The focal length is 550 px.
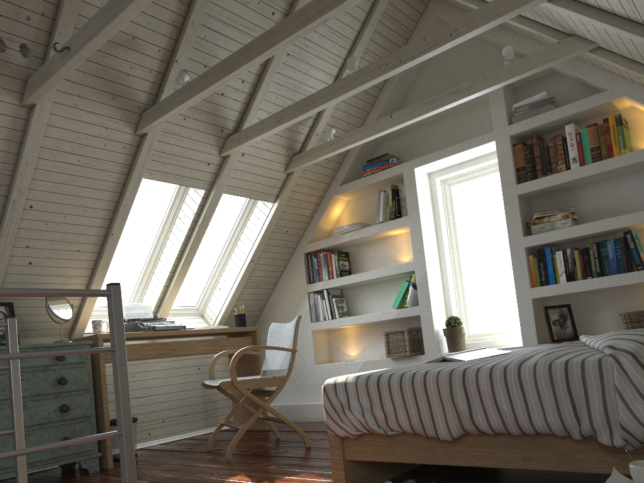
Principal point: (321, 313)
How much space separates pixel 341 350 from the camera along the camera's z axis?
4639mm

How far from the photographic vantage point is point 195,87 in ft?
8.97

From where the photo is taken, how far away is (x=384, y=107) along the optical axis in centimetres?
411

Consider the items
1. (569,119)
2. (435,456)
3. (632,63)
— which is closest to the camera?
(435,456)

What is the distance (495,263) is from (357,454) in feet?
7.74

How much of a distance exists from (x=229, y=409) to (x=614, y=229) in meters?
3.17

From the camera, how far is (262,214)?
4.24 m

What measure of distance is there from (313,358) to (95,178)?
2.20m

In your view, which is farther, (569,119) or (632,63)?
(569,119)

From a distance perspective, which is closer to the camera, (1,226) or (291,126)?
(1,226)

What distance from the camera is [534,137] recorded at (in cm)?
341

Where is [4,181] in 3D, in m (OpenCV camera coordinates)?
(-1.62, -0.67, 2.83)

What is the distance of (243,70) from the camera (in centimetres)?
254

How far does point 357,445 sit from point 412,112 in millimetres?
2162

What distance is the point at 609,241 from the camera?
3220mm

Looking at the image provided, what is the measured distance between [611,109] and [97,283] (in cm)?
331

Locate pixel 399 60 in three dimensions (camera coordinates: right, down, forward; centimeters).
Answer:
(37, -122, 267)

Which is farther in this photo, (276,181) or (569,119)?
(276,181)

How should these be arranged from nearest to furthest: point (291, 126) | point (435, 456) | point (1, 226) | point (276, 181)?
point (435, 456)
point (1, 226)
point (291, 126)
point (276, 181)

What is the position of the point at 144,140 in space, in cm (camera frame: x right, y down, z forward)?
(-100, -98, 313)

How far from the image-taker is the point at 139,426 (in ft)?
13.3

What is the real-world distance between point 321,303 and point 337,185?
3.11 ft

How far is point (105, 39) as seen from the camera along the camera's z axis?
7.21ft
